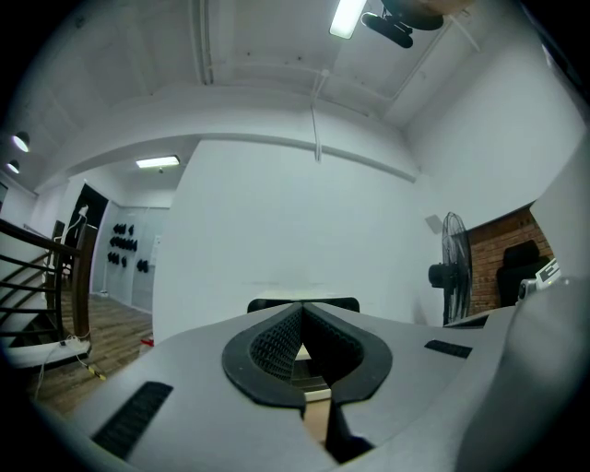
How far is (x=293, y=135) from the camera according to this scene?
1.009 m

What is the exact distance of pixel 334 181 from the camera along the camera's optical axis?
1004 millimetres

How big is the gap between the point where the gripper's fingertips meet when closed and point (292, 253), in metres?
0.709

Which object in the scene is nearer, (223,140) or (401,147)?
(223,140)

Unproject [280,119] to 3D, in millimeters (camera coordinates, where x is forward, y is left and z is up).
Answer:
(1050, 160, 1049)

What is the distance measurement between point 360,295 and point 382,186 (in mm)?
942

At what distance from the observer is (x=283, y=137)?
0.977 metres

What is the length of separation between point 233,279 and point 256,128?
115.5cm

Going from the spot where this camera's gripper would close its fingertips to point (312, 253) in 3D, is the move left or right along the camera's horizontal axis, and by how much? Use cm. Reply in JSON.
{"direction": "right", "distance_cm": 7.5}

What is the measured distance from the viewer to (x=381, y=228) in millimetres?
983

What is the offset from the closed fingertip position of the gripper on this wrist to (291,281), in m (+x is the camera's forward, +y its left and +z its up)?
(0.665, 0.045, -0.218)

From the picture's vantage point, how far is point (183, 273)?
65.9 cm

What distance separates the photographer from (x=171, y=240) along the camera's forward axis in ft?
2.250

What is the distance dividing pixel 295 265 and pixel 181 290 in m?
0.695

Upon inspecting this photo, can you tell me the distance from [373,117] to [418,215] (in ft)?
4.618

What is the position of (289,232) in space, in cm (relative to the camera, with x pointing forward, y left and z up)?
(84.1, 5.6, 1.1)

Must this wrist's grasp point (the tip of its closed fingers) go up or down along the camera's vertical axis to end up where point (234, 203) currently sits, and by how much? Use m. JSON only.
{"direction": "up", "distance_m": 0.251}

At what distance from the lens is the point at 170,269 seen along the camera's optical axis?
642 millimetres

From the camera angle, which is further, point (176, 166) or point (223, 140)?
point (176, 166)

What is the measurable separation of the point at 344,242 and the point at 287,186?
0.538 metres

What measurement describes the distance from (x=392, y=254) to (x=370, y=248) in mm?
220

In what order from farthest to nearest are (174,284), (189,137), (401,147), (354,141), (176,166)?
(176,166) > (401,147) > (354,141) > (189,137) > (174,284)

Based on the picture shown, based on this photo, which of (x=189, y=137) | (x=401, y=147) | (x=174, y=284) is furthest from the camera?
(x=401, y=147)

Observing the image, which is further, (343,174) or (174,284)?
(343,174)

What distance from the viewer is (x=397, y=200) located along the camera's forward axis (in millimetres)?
1110

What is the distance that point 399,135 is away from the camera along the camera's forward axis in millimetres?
1440

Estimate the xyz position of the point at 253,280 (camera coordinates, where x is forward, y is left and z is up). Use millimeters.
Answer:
(738, 253, -259)
